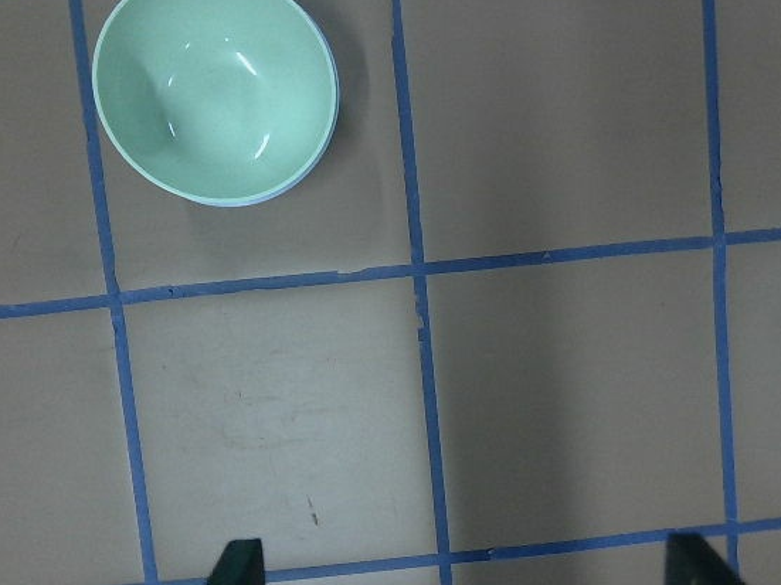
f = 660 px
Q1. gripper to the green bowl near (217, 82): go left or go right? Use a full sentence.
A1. Relative to my fingers, the green bowl near (217, 82) is on my left.

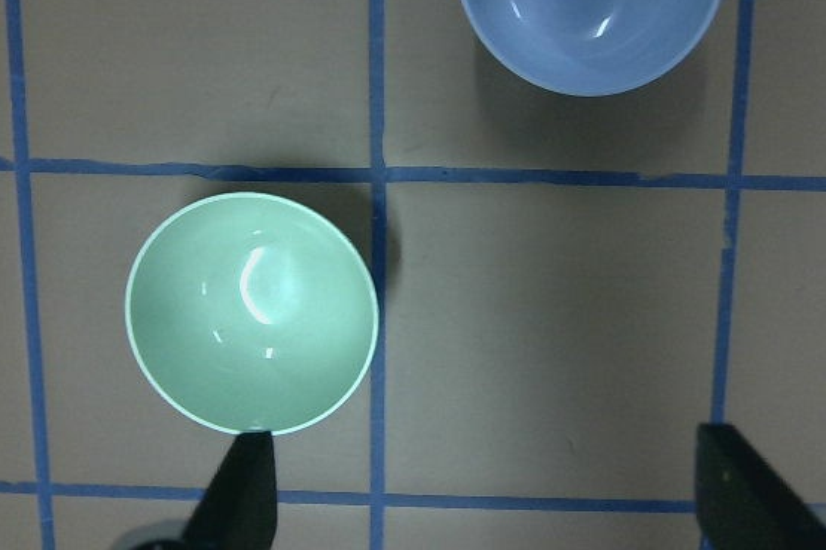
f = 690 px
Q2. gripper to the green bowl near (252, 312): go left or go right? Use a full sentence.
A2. Relative to my fingers, the green bowl near (252, 312) is on my left.

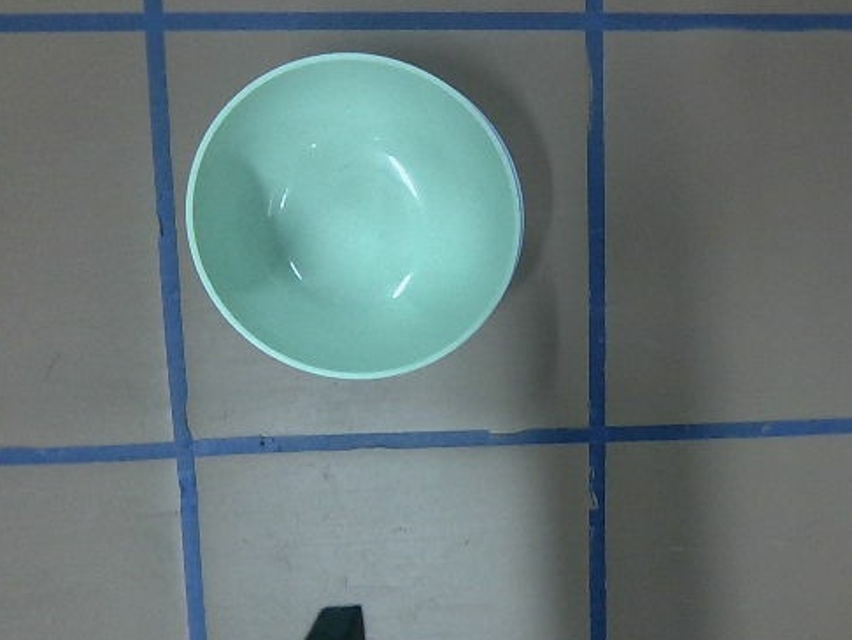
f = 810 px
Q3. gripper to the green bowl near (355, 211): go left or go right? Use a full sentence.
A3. Relative to my fingers, the green bowl near (355, 211) is on my left.

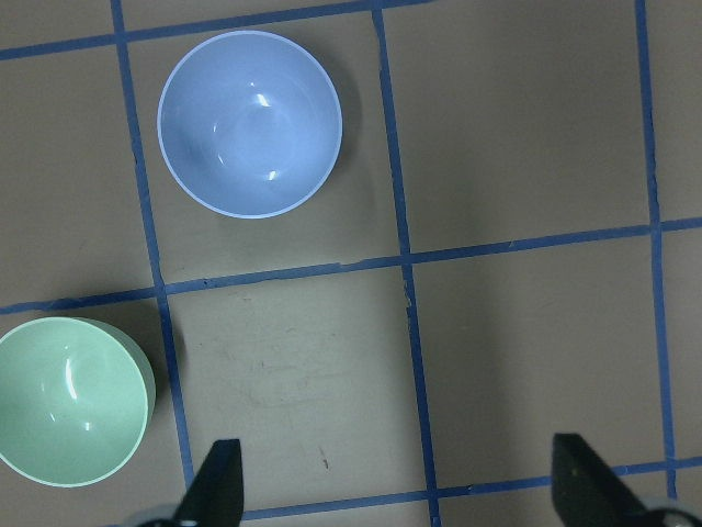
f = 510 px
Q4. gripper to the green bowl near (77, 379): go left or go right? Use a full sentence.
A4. Relative to my fingers, the green bowl near (77, 379) is on my left.

